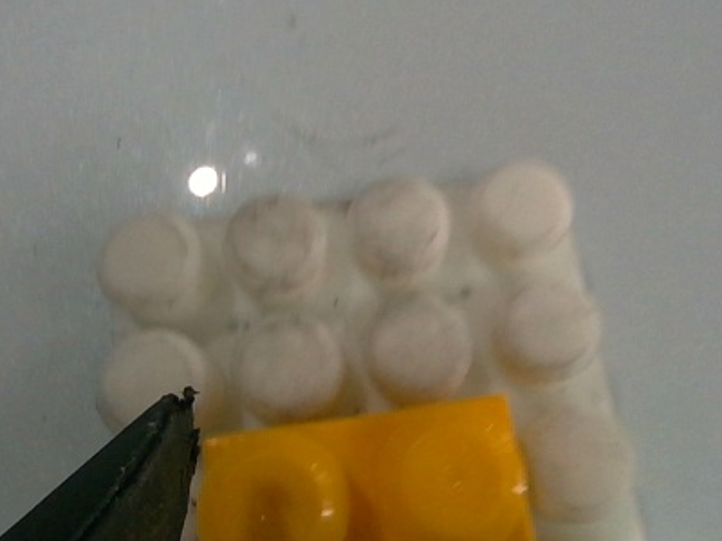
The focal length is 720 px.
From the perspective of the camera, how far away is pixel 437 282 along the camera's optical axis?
0.180 meters

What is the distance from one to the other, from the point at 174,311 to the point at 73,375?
4.4 cm

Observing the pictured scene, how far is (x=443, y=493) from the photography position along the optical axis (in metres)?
0.130

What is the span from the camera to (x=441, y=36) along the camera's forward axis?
0.232 metres

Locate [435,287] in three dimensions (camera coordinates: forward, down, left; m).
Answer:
(0.180, 0.004, -0.019)

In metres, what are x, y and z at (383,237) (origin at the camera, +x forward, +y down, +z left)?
(0.181, -0.008, -0.006)

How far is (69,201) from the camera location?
0.222 meters

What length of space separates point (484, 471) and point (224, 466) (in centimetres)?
4.7

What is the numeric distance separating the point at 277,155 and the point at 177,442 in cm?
13.8

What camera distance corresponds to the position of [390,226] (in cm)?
18.1

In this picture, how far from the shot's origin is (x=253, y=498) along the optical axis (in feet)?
0.433

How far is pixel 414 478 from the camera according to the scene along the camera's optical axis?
0.130 metres

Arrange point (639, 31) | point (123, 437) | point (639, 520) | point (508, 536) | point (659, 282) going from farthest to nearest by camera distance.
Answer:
1. point (639, 31)
2. point (659, 282)
3. point (639, 520)
4. point (508, 536)
5. point (123, 437)

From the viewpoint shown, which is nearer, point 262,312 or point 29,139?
point 262,312

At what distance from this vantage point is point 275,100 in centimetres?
22.8

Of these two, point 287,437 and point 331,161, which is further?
point 331,161

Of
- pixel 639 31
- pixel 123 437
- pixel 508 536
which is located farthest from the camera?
pixel 639 31

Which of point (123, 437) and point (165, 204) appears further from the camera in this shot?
point (165, 204)

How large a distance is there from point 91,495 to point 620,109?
19.3cm

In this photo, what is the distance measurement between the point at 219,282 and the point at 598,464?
10.1 centimetres

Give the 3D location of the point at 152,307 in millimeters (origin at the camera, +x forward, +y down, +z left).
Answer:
(182, 9, 51)

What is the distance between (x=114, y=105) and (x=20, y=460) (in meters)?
0.109

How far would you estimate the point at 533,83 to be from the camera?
22.4 cm
